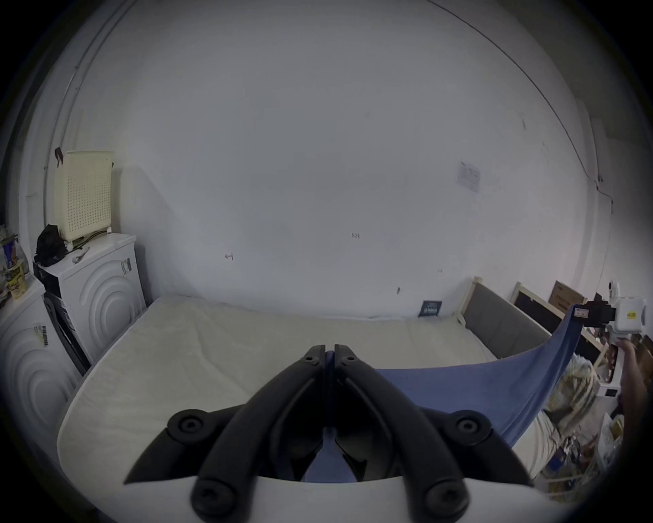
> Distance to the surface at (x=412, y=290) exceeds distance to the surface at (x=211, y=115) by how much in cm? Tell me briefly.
Roughly 43.4 cm farther from the camera.
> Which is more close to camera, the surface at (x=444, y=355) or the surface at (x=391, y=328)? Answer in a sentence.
It looks like the surface at (x=444, y=355) is nearer.
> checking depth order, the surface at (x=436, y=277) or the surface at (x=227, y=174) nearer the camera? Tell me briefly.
Closer: the surface at (x=227, y=174)
